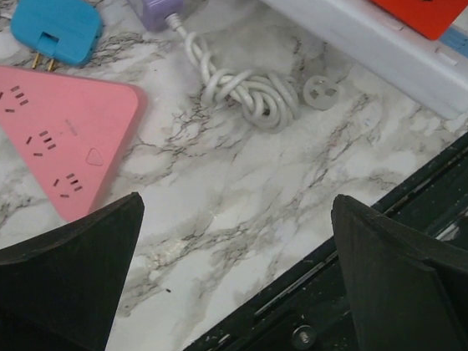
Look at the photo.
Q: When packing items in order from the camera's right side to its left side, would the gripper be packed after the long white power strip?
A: yes
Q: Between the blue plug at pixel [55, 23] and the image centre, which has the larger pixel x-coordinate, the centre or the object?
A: the centre
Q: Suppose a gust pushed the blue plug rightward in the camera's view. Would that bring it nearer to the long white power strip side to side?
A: yes
